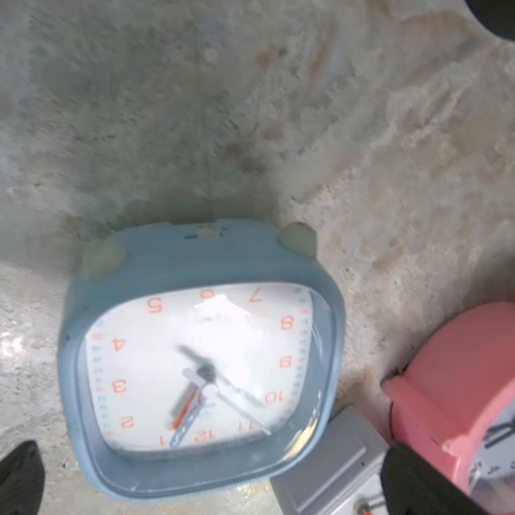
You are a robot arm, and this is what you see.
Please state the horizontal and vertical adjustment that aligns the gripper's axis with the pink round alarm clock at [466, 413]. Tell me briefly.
The gripper should go 11.6 cm right and 4.6 cm down.
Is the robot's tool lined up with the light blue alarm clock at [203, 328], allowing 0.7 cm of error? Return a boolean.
False
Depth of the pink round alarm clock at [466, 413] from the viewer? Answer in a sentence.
Measured from the camera, the pink round alarm clock at [466, 413] is 16.1 cm away.
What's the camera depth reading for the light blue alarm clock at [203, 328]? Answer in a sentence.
In this image, the depth of the light blue alarm clock at [203, 328] is roughly 11.1 cm.
